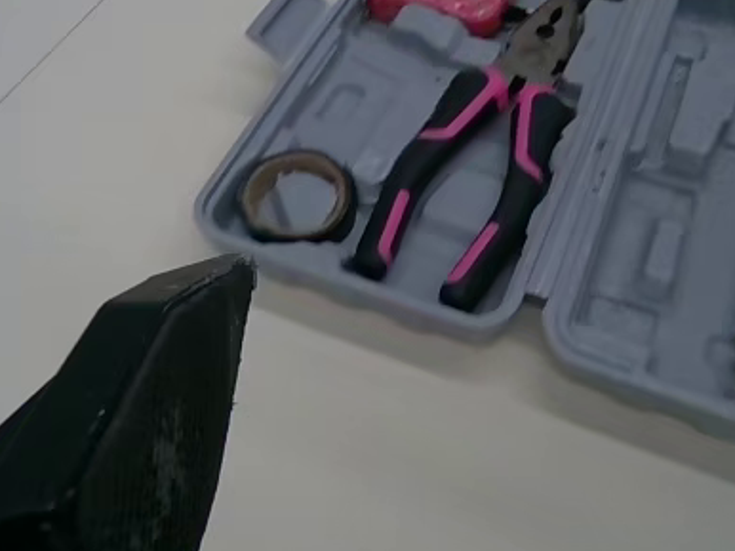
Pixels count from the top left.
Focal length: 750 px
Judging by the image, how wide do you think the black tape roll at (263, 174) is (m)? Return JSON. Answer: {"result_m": 0.043}
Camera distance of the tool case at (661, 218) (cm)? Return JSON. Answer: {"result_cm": 25.9}
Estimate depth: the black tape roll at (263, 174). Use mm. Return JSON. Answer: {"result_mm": 271}
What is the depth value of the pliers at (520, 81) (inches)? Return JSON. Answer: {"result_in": 11.6}
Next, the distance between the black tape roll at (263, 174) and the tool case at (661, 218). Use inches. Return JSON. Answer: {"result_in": 5.6}
